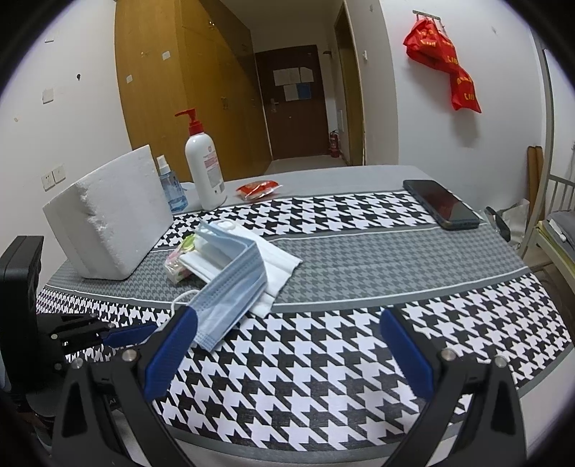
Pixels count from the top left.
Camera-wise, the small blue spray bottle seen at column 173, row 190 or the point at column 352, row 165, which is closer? the small blue spray bottle seen at column 173, row 190
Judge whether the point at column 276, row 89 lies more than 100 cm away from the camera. yep
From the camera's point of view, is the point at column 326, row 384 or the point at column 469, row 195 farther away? the point at column 469, row 195
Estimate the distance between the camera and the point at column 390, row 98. 100.3 cm
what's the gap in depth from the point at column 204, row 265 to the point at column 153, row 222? 10.7 cm
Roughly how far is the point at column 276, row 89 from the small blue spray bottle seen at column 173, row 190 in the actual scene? 353.9 cm
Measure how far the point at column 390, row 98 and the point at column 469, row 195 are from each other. 88.1 cm
